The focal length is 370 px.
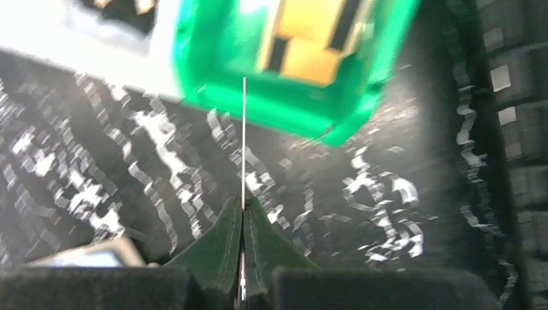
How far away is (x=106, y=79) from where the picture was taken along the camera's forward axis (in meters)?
0.302

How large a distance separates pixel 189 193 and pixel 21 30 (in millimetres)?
183

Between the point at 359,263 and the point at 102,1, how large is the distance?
0.305m

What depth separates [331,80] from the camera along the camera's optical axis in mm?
265

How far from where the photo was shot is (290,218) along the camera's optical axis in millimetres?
332

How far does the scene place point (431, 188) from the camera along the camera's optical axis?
30.8cm

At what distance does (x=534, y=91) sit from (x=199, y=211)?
0.266 m

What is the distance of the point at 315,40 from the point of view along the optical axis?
25.5 centimetres

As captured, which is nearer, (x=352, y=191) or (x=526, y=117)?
(x=526, y=117)

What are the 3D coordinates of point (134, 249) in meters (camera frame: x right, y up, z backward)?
(-0.144, -0.097, -0.365)

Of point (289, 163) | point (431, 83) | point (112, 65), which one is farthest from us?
point (289, 163)

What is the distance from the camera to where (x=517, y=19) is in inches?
6.07

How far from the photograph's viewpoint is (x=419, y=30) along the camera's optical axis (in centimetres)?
26.6

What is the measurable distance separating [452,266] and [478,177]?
0.284 ft

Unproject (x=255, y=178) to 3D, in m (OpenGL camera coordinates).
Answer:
(-0.016, -0.021, -0.321)

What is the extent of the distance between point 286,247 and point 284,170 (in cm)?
22.3

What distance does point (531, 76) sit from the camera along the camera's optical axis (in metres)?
0.160

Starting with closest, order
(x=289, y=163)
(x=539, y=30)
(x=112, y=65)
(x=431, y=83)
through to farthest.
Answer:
(x=539, y=30), (x=112, y=65), (x=431, y=83), (x=289, y=163)

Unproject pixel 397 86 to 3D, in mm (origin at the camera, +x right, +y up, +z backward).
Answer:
(91, 51, -281)

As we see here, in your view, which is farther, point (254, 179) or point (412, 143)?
point (254, 179)

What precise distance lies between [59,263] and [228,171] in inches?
8.85

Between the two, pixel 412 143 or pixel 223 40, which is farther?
pixel 412 143

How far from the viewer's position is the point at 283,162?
31.3cm
